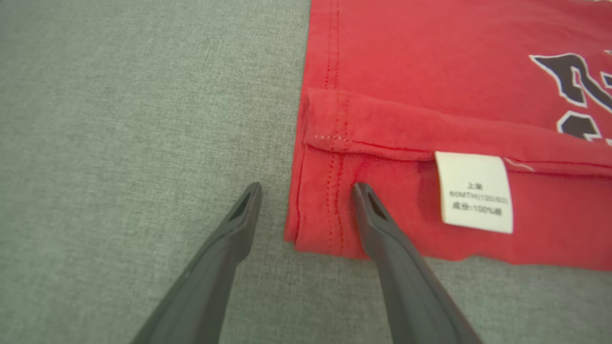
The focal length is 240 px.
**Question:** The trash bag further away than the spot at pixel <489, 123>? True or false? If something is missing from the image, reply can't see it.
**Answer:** can't see it

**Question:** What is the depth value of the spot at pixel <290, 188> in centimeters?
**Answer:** About 9.8 centimetres

